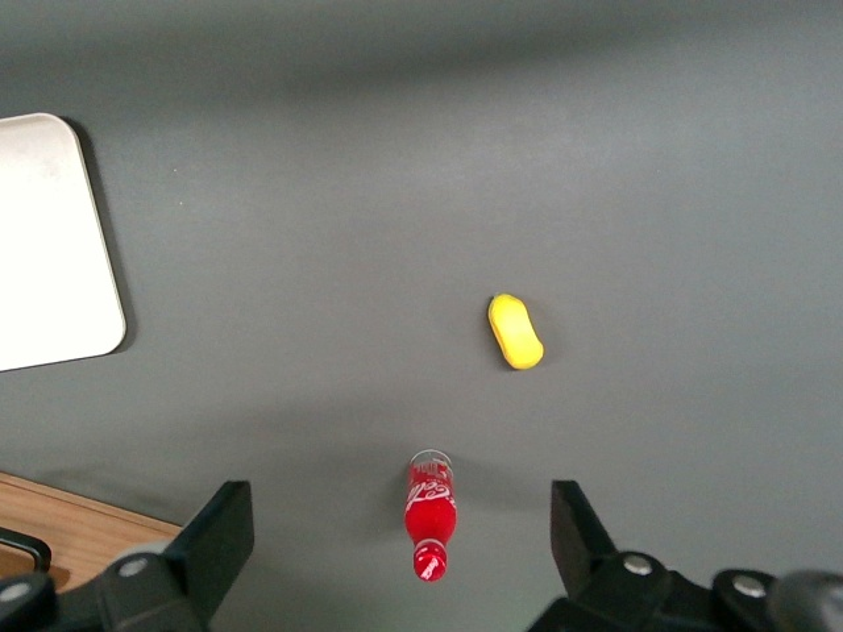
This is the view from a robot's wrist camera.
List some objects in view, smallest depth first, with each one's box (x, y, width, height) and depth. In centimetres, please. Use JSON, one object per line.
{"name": "red soda bottle", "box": [404, 449, 53, 133], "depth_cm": 49.0}
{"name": "yellow toy", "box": [489, 294, 55, 76], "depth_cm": 53.8}
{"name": "white tray", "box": [0, 113, 125, 257], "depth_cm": 57.2}

